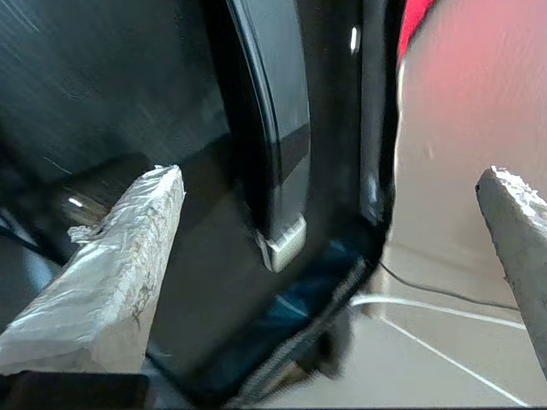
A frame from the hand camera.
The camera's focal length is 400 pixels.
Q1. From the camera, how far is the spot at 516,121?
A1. 367 mm

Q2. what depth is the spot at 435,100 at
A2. 419 mm

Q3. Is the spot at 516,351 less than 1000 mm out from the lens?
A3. yes

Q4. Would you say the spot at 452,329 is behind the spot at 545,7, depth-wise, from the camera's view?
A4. yes

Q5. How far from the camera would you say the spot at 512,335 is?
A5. 533 mm

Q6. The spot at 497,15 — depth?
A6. 329 mm

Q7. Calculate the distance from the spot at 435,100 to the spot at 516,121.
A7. 85 mm

